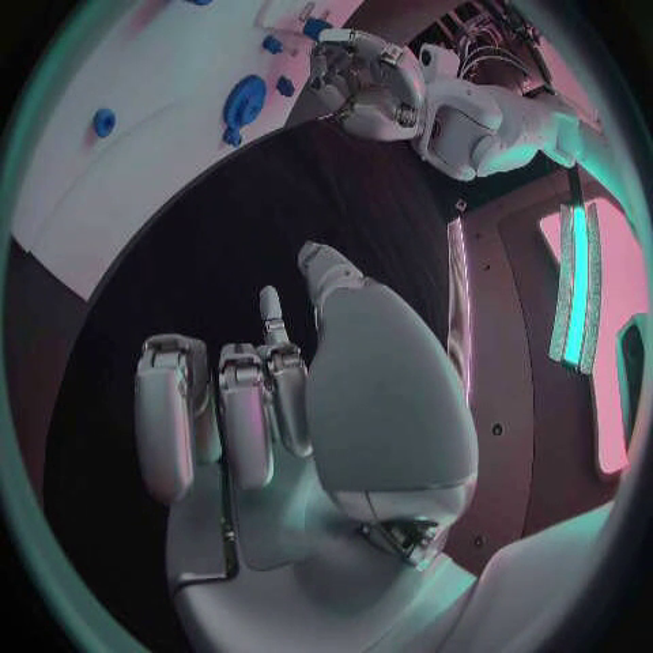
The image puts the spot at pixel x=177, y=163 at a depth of 14 centimeters.
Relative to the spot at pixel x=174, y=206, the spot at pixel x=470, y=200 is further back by 166 centimeters.
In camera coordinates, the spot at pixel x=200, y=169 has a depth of 18 centimeters.
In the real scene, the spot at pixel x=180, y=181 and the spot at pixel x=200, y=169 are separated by 3 centimeters, point to point.
